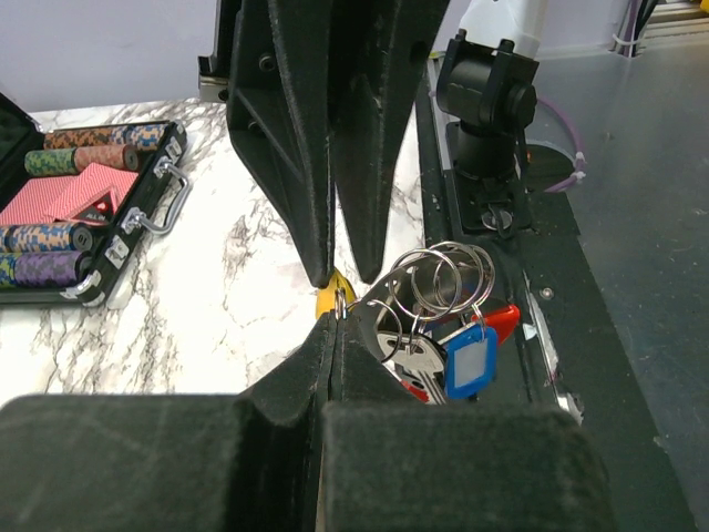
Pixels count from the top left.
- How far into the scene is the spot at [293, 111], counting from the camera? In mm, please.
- 135 millimeters.
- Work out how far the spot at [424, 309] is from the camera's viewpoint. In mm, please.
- 156 millimeters.
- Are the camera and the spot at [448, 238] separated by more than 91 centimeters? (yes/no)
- No.
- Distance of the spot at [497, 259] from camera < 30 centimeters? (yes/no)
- No.
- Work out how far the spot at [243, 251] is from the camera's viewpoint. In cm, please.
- 47.0 centimeters.
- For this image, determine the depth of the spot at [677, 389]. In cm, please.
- 32.3 centimeters.
